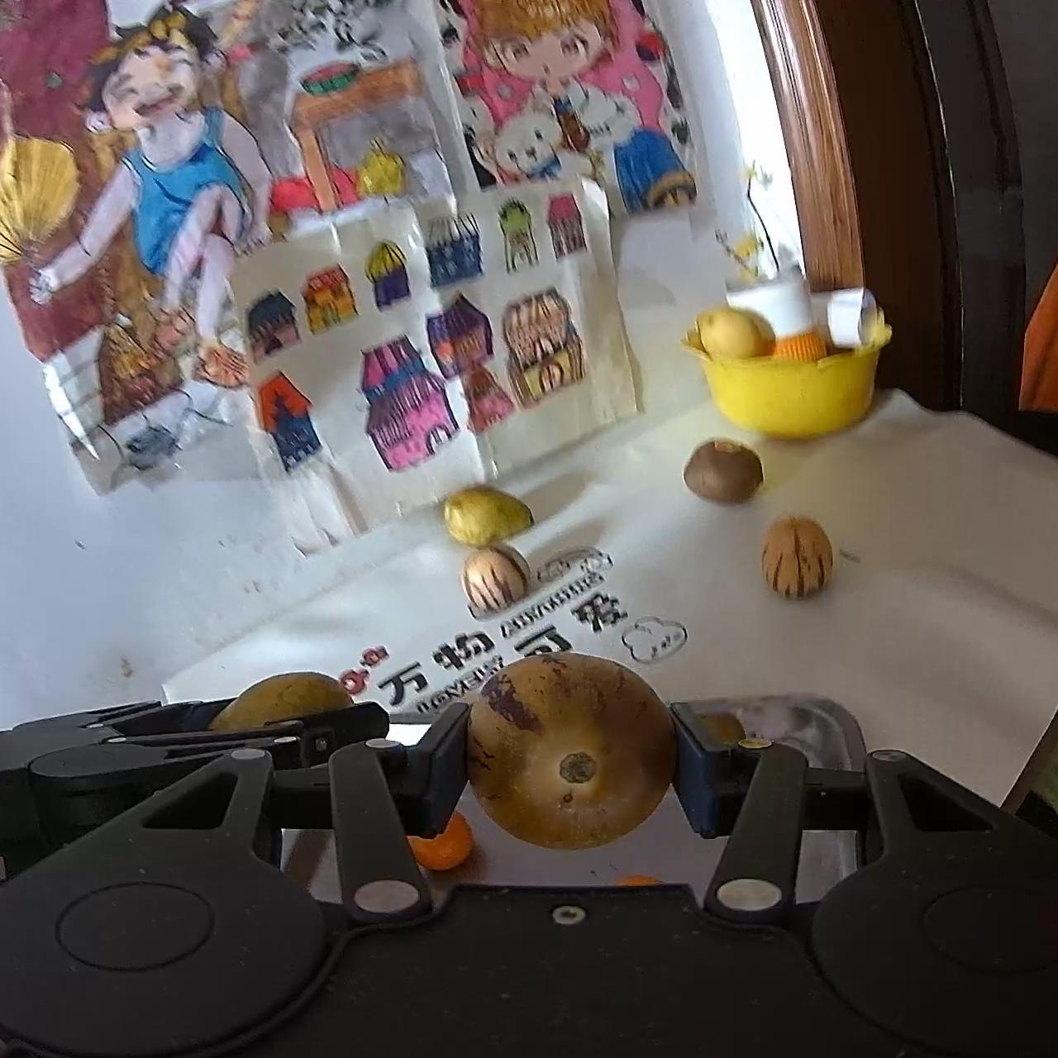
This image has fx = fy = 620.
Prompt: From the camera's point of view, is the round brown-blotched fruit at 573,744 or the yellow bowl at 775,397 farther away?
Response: the yellow bowl

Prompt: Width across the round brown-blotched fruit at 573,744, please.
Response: 0.041 m

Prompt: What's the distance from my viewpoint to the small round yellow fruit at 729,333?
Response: 0.497 m

